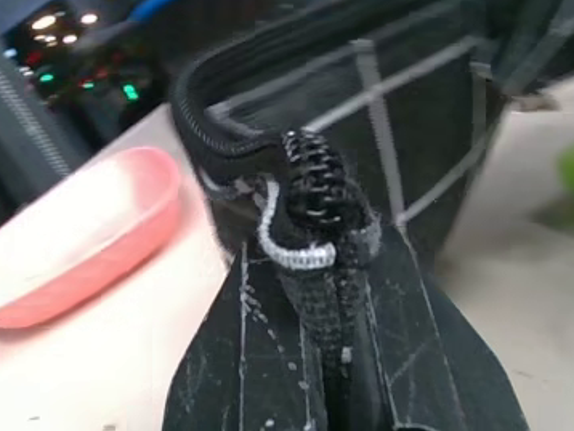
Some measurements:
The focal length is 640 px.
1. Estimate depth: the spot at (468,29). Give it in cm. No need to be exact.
15 cm.
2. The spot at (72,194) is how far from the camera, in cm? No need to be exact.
44 cm.
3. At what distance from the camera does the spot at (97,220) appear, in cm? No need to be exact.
42 cm.
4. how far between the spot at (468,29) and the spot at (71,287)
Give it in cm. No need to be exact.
25 cm.
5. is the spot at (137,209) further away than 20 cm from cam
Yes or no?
Yes.
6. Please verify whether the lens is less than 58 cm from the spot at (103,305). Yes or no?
Yes.
